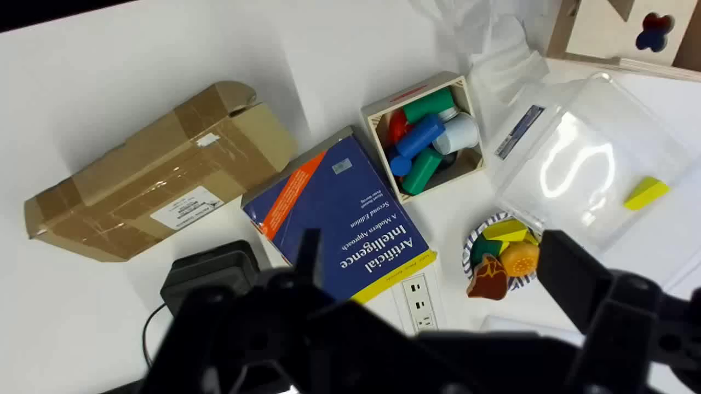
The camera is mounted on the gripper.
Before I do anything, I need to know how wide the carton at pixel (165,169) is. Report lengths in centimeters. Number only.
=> 12.8
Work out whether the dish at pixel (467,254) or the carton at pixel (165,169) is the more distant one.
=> dish
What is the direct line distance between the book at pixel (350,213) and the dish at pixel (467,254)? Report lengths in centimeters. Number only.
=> 20.0
